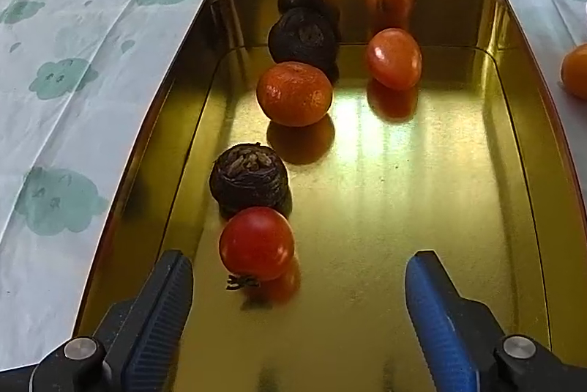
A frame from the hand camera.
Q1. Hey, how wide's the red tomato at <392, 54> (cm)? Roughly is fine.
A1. 3cm

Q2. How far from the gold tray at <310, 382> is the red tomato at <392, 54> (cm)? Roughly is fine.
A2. 17cm

